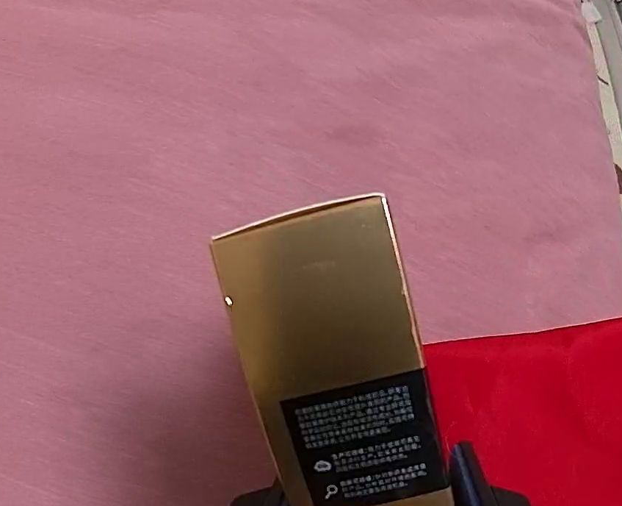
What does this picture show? A gold box with a black printed panel is held by dark gripper tips above a pink cloth surface, with a bright red area at the lower right.
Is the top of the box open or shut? The top of the box is shut.
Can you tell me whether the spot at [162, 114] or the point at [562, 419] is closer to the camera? the point at [562, 419]
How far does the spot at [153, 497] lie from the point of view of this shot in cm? ~19.4 centimetres
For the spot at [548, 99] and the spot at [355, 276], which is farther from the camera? the spot at [548, 99]
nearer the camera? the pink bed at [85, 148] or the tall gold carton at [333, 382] the tall gold carton
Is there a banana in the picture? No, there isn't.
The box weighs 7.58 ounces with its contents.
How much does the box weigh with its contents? 7.58 ounces
